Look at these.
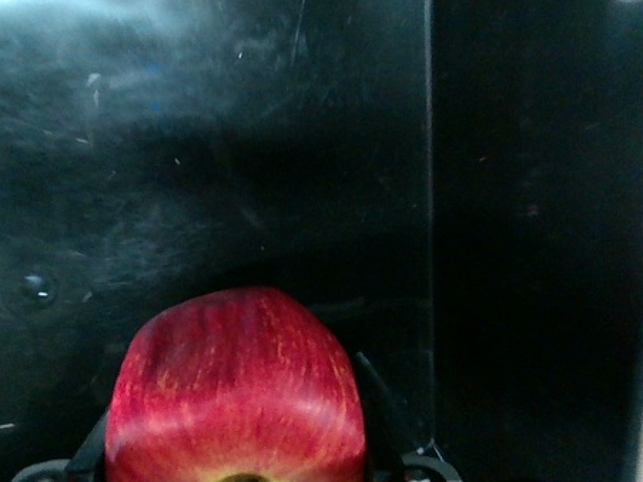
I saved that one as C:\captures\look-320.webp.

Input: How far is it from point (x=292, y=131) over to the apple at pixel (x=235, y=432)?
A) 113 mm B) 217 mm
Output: A
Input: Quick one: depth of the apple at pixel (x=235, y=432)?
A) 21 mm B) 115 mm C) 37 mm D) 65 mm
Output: B
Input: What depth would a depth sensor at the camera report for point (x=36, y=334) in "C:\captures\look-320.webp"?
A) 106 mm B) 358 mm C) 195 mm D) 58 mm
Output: C
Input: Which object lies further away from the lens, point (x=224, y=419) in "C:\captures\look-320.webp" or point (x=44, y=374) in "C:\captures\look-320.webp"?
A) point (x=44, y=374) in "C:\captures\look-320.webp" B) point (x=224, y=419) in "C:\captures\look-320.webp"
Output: A
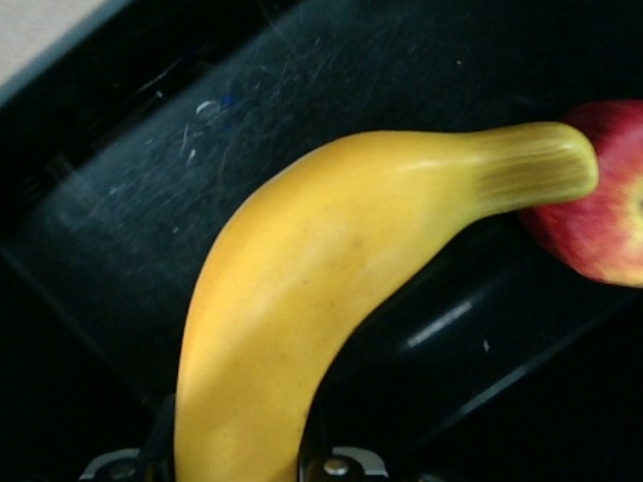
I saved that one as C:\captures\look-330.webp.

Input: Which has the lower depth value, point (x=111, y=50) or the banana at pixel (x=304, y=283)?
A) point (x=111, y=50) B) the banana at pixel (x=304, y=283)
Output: B
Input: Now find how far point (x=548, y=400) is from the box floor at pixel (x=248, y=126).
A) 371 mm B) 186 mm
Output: B
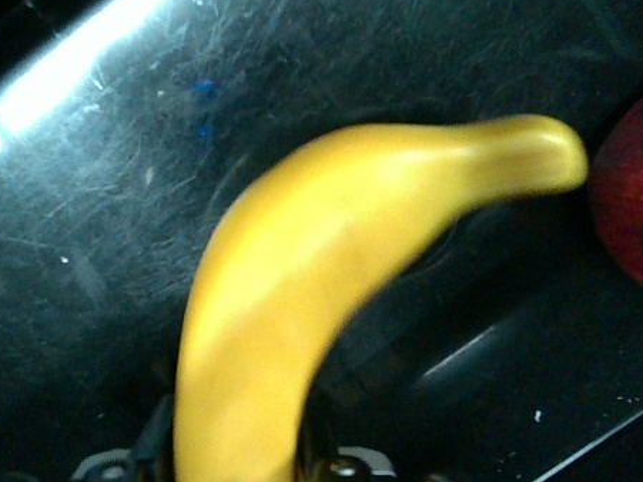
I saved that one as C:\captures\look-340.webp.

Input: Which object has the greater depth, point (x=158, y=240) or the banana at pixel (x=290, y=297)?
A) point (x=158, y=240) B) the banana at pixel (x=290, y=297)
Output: A
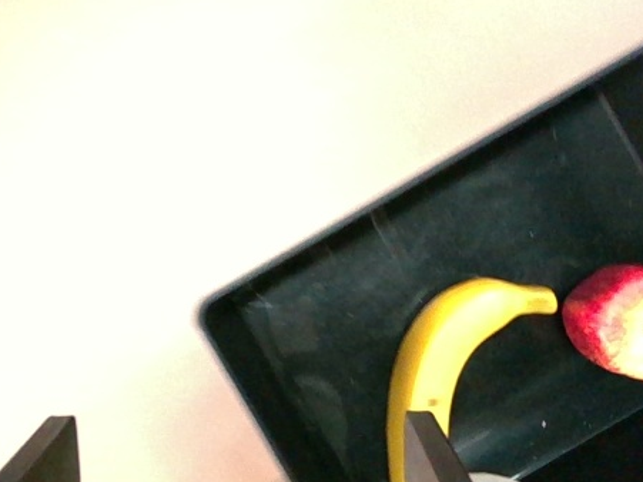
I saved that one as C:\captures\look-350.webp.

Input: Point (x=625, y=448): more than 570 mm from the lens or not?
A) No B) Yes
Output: A
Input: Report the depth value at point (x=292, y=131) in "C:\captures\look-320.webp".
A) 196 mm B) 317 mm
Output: A
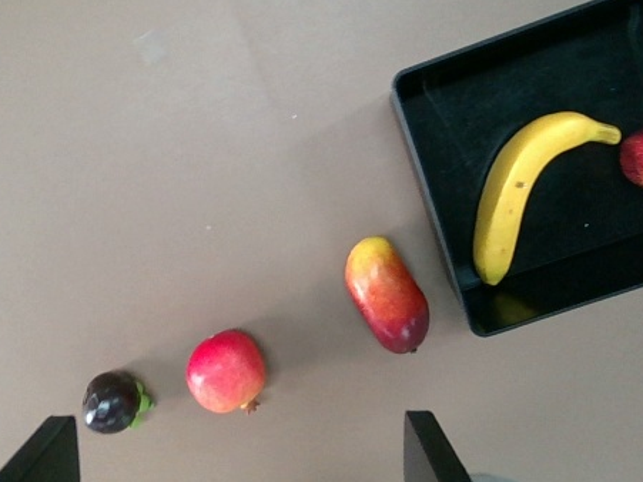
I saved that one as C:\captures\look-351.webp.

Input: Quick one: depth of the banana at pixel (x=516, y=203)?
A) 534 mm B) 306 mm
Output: A
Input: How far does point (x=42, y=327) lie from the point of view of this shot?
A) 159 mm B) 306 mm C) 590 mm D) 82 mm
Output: C
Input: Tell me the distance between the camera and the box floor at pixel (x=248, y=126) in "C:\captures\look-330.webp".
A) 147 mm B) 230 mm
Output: B
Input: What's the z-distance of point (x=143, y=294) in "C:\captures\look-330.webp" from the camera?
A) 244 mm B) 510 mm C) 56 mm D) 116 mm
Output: A
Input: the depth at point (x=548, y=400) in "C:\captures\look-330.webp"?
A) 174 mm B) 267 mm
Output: B
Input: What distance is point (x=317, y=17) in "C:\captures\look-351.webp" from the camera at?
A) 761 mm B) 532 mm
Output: B
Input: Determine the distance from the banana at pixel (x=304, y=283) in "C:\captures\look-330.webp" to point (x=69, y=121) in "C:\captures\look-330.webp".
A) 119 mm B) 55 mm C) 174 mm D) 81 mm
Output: A
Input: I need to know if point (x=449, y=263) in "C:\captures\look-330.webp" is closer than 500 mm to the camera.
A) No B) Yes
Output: B
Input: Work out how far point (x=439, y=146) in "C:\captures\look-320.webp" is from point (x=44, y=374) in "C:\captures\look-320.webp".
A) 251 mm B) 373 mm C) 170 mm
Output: C
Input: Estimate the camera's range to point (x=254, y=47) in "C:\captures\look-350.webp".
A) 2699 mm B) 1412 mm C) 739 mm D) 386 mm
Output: D
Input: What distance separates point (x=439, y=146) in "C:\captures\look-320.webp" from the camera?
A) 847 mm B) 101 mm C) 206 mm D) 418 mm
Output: C
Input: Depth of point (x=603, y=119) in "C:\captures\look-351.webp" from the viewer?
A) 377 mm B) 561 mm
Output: B
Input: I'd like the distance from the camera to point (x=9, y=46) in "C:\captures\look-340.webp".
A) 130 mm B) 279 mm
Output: A
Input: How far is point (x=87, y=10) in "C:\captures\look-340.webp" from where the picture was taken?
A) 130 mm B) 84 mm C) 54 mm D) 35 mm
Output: A
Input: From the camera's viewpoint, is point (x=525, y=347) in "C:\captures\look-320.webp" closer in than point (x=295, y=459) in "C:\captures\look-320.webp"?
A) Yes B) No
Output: B
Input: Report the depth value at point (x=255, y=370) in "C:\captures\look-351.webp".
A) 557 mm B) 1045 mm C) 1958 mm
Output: A
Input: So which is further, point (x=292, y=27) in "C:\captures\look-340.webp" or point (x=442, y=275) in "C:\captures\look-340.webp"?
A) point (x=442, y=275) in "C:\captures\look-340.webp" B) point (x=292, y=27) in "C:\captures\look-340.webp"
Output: A
